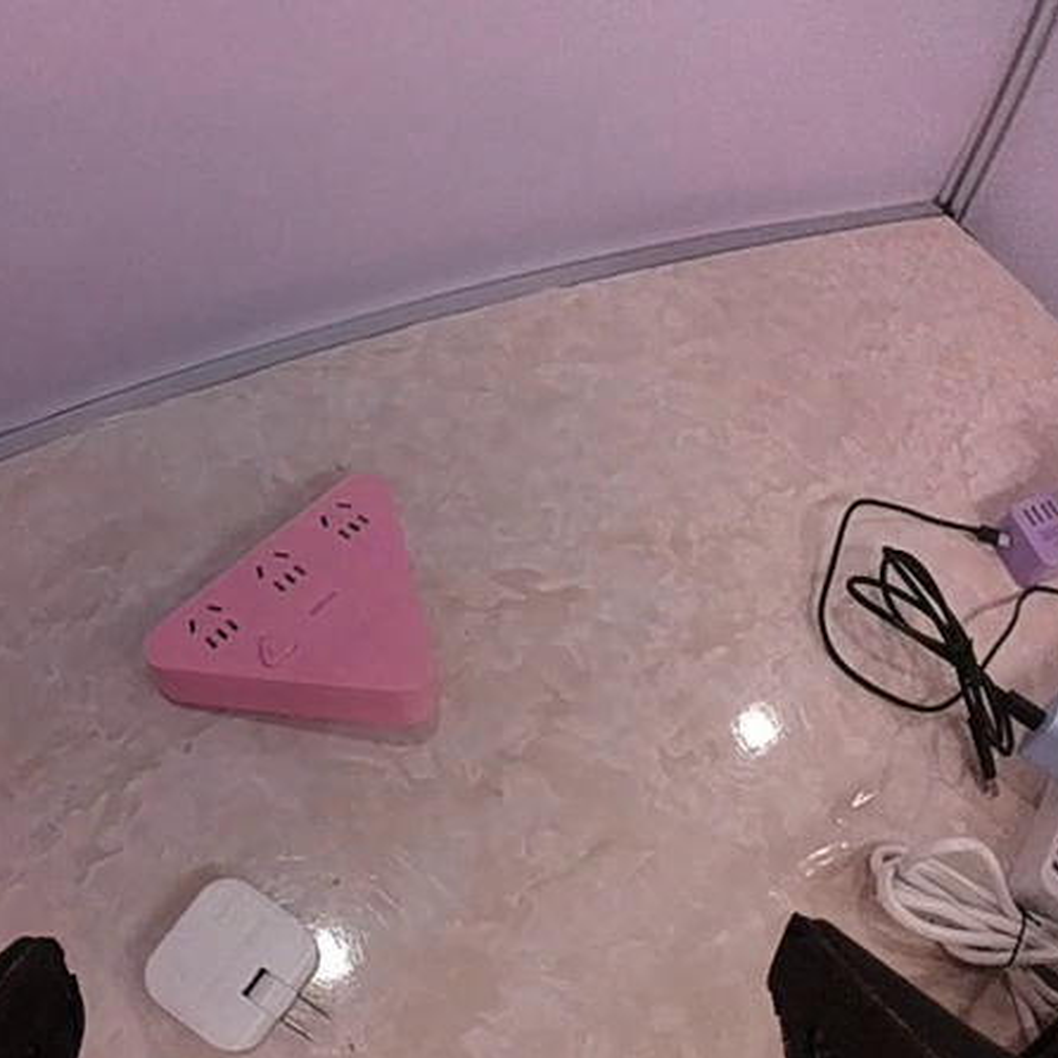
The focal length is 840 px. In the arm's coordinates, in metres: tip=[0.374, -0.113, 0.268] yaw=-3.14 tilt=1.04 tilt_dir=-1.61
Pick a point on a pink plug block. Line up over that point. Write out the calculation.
Pink plug block: at (309, 629)
Going straight down, the gripper lands at: (381, 1042)
Error right in the picture ≈ -0.033 m
Error up in the picture ≈ 0.175 m
Picture right, in the arm's axes = (cos(yaw), sin(yaw)) = (cos(-3.14), sin(-3.14)) = (-1.000, -0.002)
Picture up, in the arm's axes = (-sin(yaw), cos(yaw)) = (0.002, -1.000)
Move = error right × picture right + error up × picture up = -0.033 × (-1.000, -0.002) + 0.175 × (0.002, -1.000) = (0.033, -0.175) m
Goal = tip + move = (0.374, -0.113) + (0.033, -0.175) = (0.407, -0.288) m
Length of the move = √(0.033² + (-0.175)²) = 0.178 m
Already lined up (within 0.02 m)? 0.178 ≥ 0.02, so no
